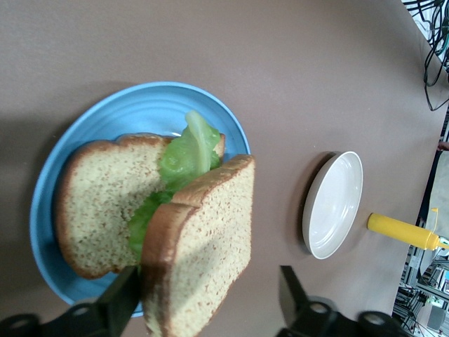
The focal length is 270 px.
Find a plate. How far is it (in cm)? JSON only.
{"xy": [332, 200], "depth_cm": 51.2}
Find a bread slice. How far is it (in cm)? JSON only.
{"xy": [108, 178], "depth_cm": 19.1}
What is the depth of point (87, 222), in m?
0.187
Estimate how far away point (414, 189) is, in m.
1.061
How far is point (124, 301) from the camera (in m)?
0.132
